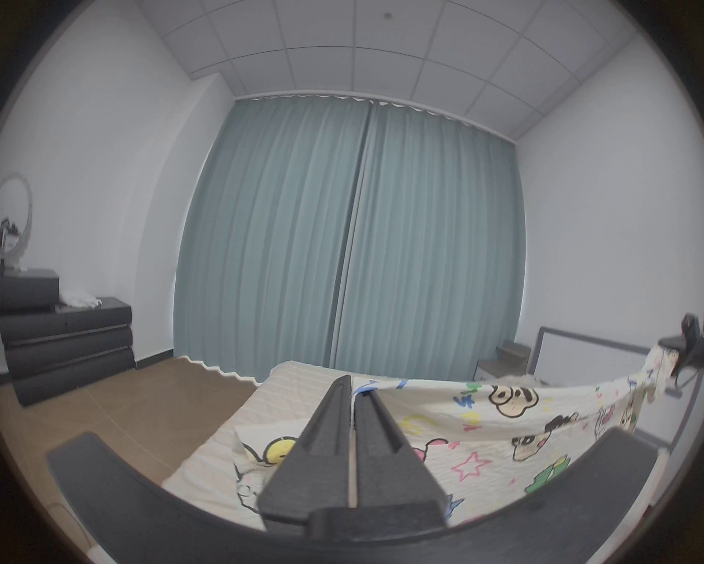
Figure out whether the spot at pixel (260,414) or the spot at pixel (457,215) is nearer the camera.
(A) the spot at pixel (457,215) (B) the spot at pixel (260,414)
B
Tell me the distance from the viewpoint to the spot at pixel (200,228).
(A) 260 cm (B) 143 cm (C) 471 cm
B
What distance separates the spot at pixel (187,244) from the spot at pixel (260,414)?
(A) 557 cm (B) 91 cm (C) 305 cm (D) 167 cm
D
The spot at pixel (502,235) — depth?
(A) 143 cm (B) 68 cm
A
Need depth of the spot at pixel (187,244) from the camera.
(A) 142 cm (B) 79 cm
A
